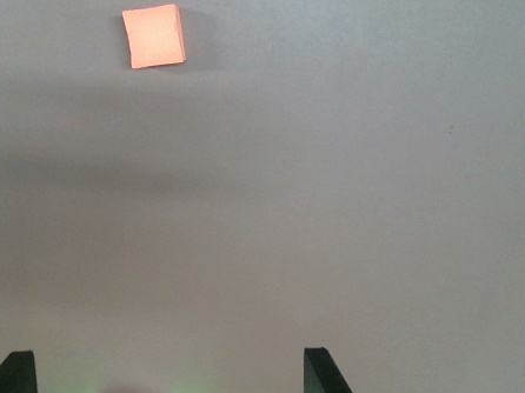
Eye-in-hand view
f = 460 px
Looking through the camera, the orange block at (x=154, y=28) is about 52.1 centimetres away.
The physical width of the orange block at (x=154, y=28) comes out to 6.3 centimetres.
